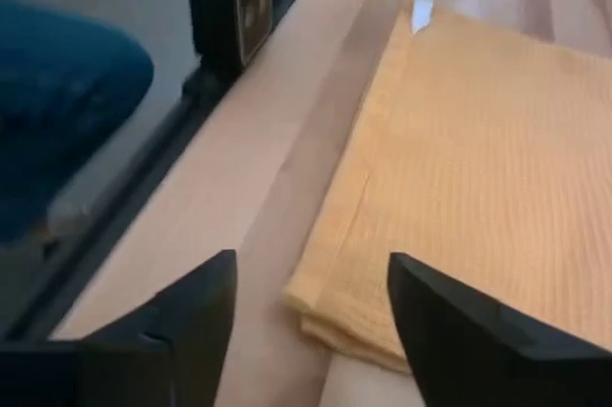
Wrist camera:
Operator: Say whether the arm needs to shift left or right to align with the small white tag at (421, 25).
A) left
B) right
Robot: B)
Operator: I'm aiming for the cloth at (491, 181): left or right from here?
A) right
B) left
Robot: A)
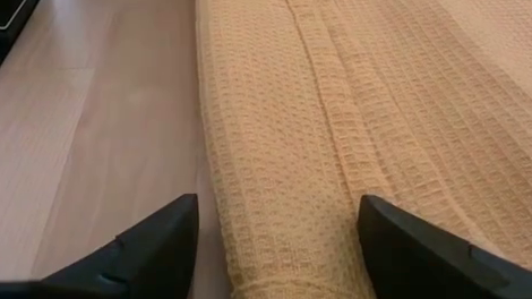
Operator: Say whether the arm needs to shift left or right to align with the cloth at (403, 54).
A) right
B) left
Robot: A)
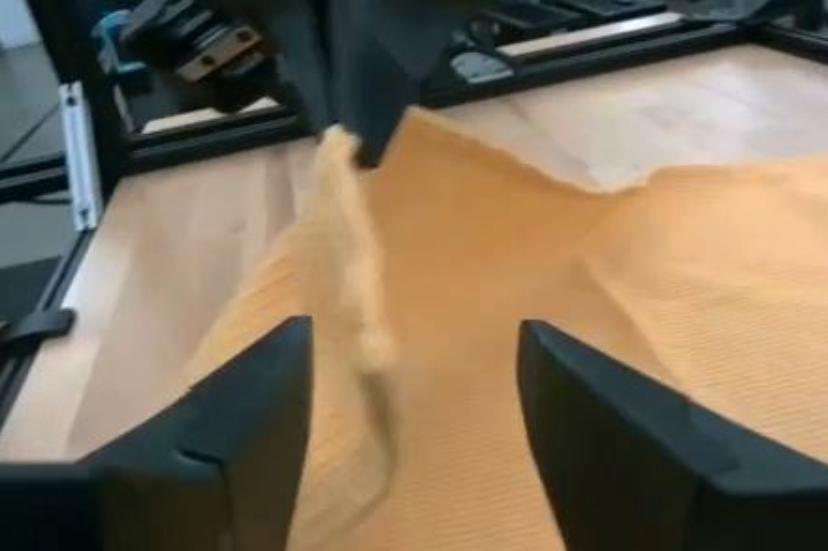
Operator: Say whether the arm needs to shift left or right to align with the fabric at (759, 279).
A) left
B) right
Robot: B)
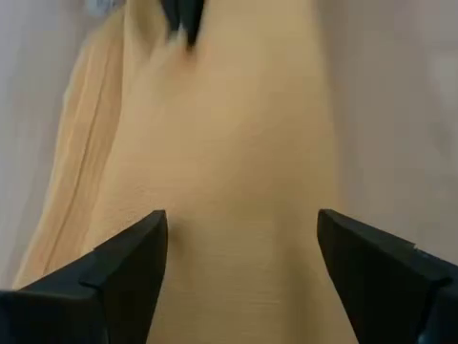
Operator: Say whether the arm needs to shift left or right to align with the cloth at (197, 132).
A) left
B) right
Robot: A)
